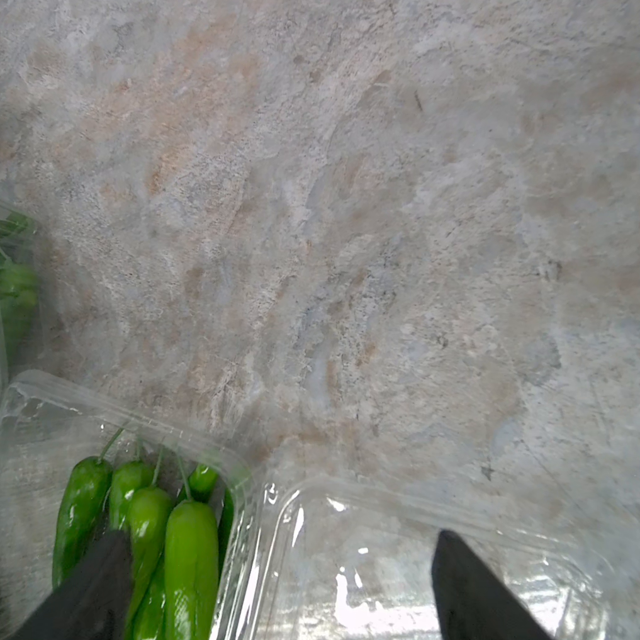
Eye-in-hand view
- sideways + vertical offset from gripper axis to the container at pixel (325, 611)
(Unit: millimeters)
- 16 millimetres to the right / 119 millimetres down.
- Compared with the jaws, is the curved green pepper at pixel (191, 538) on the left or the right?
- Left.
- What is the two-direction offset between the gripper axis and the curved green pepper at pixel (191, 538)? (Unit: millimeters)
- 44 millimetres to the left / 81 millimetres down.
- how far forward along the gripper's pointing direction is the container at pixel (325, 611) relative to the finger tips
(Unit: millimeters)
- 57 millimetres.
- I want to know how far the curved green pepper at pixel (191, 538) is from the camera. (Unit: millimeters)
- 189 millimetres.
